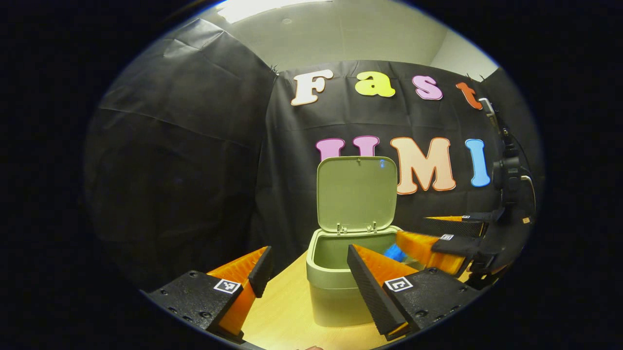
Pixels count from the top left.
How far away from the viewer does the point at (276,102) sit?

Approximately 85.1 centimetres.

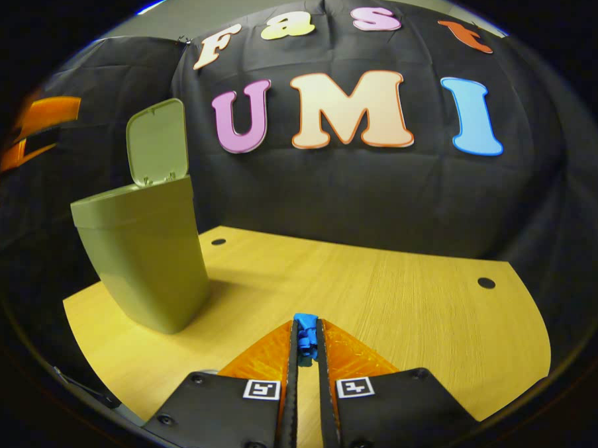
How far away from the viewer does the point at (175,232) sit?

Approximately 32.1 centimetres.

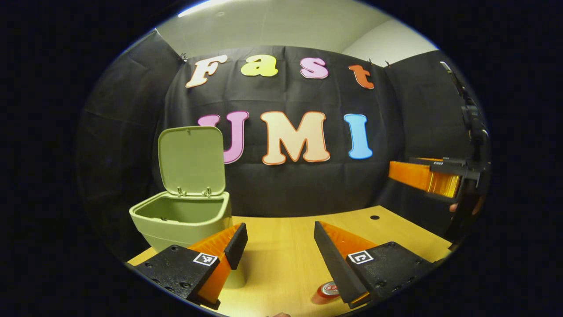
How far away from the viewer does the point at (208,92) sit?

Approximately 65.0 centimetres.

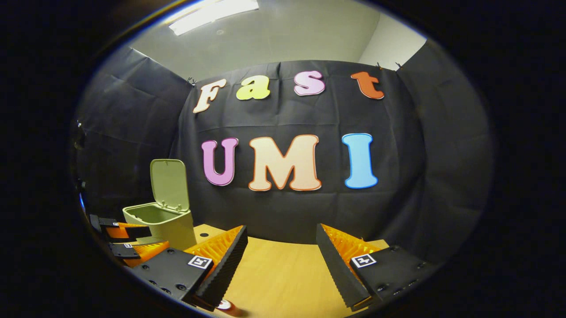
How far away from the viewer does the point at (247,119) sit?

Approximately 76.7 centimetres.

